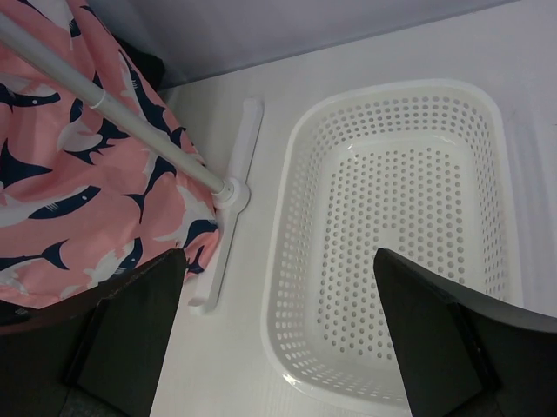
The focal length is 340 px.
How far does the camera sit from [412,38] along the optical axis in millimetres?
545

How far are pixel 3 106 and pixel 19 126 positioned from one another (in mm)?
21

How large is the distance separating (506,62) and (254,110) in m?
0.381

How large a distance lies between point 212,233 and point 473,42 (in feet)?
1.563

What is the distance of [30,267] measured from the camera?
35.0 centimetres

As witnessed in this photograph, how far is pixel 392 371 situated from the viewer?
368 mm

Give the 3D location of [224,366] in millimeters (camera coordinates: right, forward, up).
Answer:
(-77, 452, -206)

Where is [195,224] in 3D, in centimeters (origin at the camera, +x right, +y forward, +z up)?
(-12.0, 47.1, -1.7)

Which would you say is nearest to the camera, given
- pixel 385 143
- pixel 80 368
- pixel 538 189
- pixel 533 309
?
pixel 80 368

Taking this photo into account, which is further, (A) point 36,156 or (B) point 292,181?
(B) point 292,181

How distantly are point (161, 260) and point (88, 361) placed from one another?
0.051m

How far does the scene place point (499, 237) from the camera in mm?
329

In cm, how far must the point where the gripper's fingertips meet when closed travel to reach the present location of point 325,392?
21.9

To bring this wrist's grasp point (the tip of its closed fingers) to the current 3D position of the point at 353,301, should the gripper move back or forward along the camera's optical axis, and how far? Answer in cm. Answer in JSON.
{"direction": "forward", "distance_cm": 26.5}

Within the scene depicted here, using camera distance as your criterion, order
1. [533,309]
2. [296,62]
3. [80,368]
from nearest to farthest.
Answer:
1. [80,368]
2. [533,309]
3. [296,62]

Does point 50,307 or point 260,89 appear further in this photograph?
point 260,89

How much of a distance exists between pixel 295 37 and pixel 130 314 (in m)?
0.640

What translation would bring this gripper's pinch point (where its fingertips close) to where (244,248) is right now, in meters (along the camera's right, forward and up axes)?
(-0.055, 0.364, -0.034)

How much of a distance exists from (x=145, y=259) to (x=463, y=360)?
16.08 inches

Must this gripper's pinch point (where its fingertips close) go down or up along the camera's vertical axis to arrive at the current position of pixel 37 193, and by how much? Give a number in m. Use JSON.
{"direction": "up", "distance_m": 0.038}

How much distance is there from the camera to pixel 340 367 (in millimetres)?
382

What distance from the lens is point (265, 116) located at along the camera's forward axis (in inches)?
23.77

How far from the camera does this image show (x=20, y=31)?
0.909 feet

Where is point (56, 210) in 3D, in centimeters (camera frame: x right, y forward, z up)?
(-23.0, 34.4, 0.2)

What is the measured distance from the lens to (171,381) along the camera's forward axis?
0.473m

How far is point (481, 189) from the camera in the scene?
38.7 centimetres

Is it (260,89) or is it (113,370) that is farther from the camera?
(260,89)
